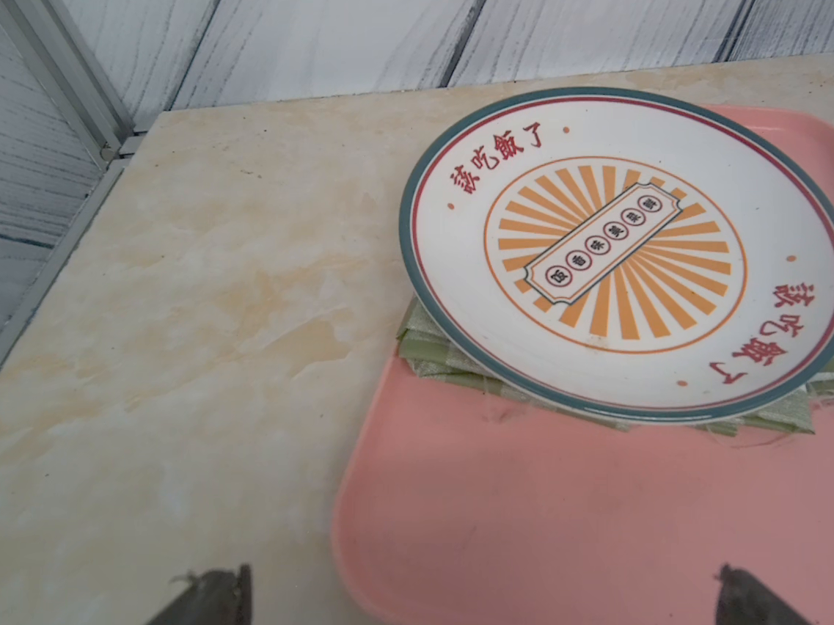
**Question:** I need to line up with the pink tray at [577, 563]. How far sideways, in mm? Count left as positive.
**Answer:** -40

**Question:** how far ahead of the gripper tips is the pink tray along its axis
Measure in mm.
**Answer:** 50

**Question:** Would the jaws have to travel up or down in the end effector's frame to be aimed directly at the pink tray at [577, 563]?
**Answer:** down

